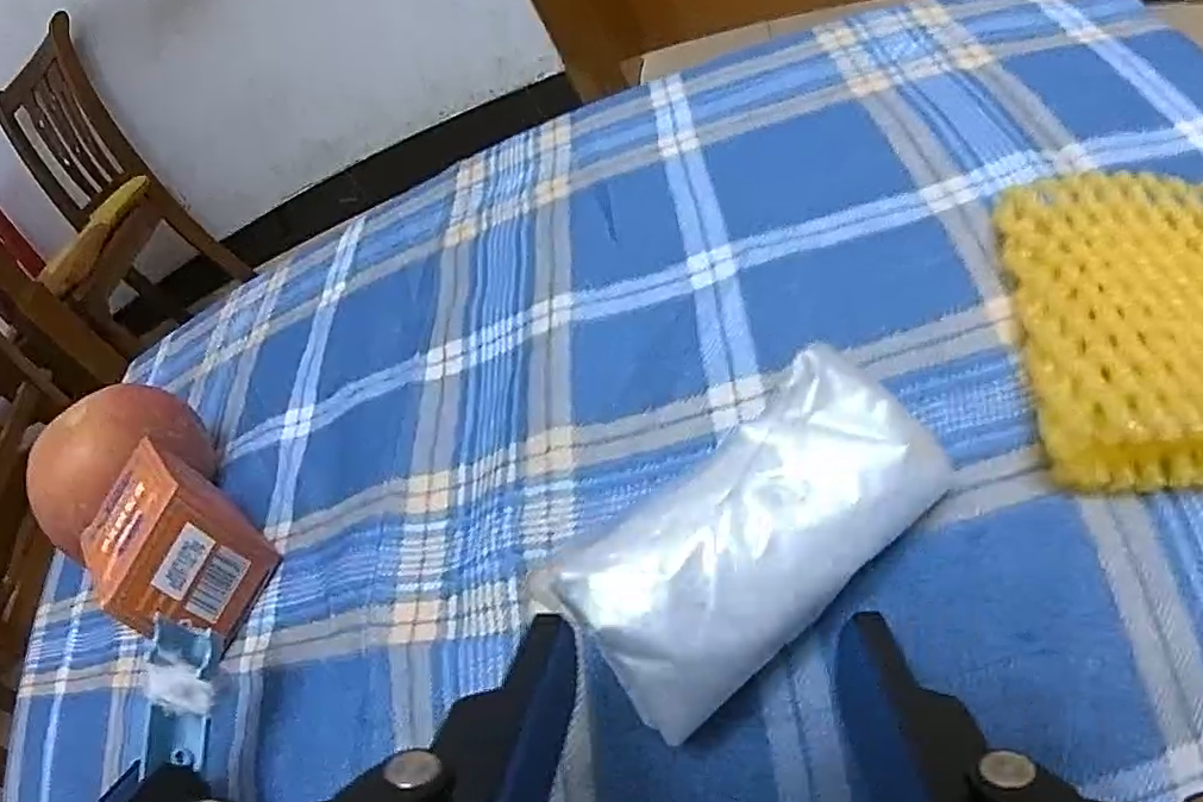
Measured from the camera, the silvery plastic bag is five inches away.
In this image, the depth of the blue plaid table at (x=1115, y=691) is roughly four inches.
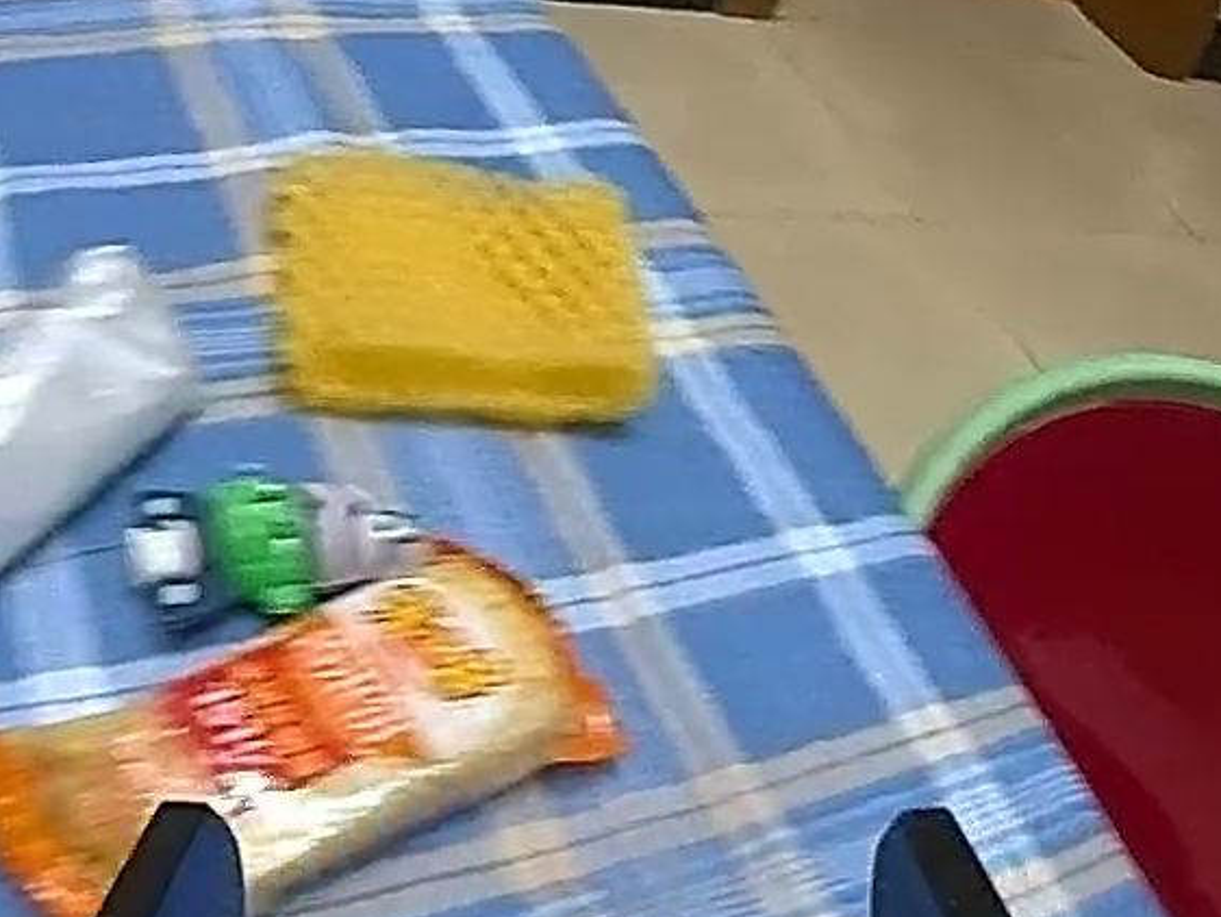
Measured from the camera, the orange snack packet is eight inches away.
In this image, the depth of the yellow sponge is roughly eleven inches.
